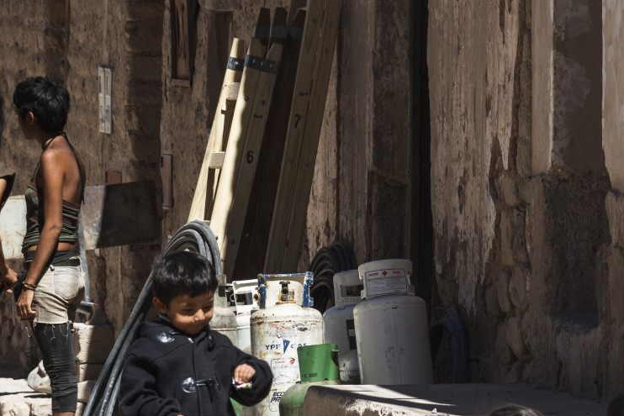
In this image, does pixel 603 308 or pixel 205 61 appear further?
pixel 205 61

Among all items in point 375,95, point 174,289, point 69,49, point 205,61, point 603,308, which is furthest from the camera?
point 69,49

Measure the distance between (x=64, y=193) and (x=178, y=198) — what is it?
769 centimetres

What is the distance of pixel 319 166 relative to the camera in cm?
1803

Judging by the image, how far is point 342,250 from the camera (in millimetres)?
16659

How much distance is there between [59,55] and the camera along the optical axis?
2574 cm

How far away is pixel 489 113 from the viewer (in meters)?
14.3

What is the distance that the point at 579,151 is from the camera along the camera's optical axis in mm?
13352

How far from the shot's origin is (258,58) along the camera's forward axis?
17080mm

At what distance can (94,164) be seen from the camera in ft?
80.7

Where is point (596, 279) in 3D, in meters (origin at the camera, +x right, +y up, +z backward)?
(1.16, -0.29, -13.21)

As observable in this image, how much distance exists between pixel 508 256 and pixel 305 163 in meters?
3.31

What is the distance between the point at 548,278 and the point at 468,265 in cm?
149

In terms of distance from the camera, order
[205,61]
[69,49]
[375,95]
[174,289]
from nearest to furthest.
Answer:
[174,289] < [375,95] < [205,61] < [69,49]

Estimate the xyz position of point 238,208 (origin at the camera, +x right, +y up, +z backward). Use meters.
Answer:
(-0.38, 0.00, -16.80)

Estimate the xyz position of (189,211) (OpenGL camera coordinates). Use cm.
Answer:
(-68, -2, -1801)

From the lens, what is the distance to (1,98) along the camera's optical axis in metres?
12.8

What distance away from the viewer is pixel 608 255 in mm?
12688

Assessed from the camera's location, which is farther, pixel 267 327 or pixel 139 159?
pixel 139 159

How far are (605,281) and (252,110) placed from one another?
181 inches

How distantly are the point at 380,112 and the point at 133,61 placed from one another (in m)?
6.79

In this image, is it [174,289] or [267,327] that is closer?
[174,289]

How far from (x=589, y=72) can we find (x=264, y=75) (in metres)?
3.92
